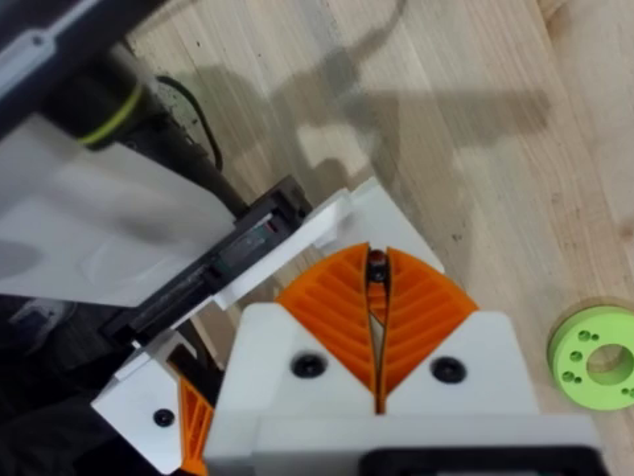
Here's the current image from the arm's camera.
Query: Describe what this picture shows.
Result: A white gripper with ribbed orange fingers is seen from above a light wooden surface, with a green ring-shaped part on the right and dark equipment and another white and orange piece on the left.
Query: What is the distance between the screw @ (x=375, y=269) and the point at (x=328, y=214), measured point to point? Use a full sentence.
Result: Taking depth into account, the screw @ (x=375, y=269) and the point at (x=328, y=214) are 40 millimeters apart.
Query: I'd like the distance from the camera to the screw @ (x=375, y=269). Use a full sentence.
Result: The screw @ (x=375, y=269) has a depth from the camera of 170 millimeters.
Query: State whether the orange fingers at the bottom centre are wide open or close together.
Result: The orange fingers are close together, with only a narrow gap between them.
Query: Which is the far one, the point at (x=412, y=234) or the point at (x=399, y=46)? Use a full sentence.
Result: Between the point at (x=412, y=234) and the point at (x=399, y=46), the one lying at greater depth is the point at (x=399, y=46).
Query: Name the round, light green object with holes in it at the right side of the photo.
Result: A ring-shaped disc
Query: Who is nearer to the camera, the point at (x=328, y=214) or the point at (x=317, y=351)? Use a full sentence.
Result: Measured from the camera, the closer of the point at (x=328, y=214) and the point at (x=317, y=351) is the point at (x=317, y=351).
